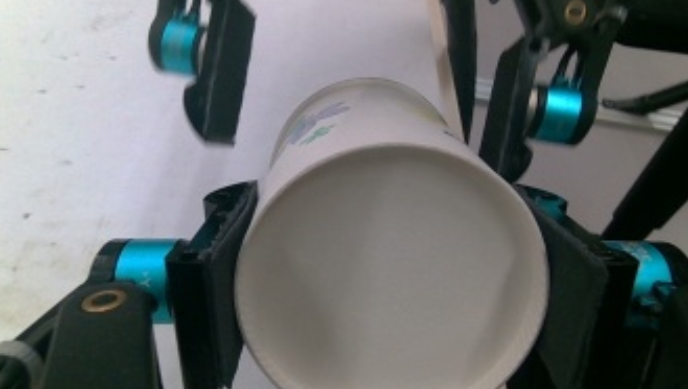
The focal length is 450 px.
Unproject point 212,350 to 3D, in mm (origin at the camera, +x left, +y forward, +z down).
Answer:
(22, 75, 26)

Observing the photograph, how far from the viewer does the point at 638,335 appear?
74 millimetres

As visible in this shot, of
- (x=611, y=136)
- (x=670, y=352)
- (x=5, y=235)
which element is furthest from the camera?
(x=611, y=136)

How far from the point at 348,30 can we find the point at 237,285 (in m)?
0.26

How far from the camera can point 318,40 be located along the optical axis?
0.30 m

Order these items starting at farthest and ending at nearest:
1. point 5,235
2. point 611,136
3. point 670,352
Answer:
point 611,136
point 5,235
point 670,352

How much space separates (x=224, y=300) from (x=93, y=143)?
189 mm

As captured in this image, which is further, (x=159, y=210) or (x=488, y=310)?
(x=159, y=210)

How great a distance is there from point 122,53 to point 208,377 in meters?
0.25

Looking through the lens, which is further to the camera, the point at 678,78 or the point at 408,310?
the point at 678,78

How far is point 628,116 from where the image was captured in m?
1.15

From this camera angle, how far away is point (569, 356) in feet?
0.25

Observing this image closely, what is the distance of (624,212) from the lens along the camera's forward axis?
0.46 m

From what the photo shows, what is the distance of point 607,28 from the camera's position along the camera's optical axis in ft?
0.37

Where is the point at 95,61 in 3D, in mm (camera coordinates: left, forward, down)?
(146, 264, -78)

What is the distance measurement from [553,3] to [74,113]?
0.760 ft

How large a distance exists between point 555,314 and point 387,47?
252mm

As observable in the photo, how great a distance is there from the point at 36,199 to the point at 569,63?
220 millimetres

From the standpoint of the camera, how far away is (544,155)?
1.08m

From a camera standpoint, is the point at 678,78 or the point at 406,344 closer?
the point at 406,344

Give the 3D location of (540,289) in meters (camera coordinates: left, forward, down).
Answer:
(-0.034, 0.078, 0.016)

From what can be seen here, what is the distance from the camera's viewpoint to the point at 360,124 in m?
0.09

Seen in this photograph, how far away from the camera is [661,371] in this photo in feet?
0.22
